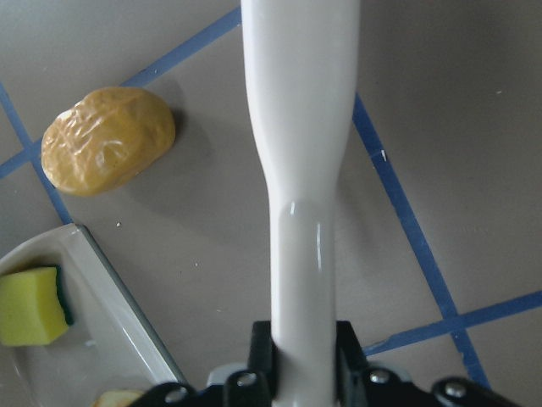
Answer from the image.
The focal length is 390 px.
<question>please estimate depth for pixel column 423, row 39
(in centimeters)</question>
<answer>About 22.1 cm</answer>
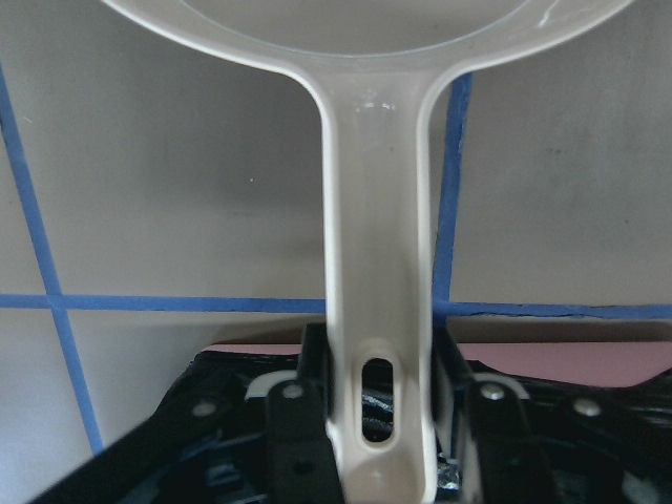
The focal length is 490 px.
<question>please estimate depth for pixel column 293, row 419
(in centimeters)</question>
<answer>About 9.7 cm</answer>
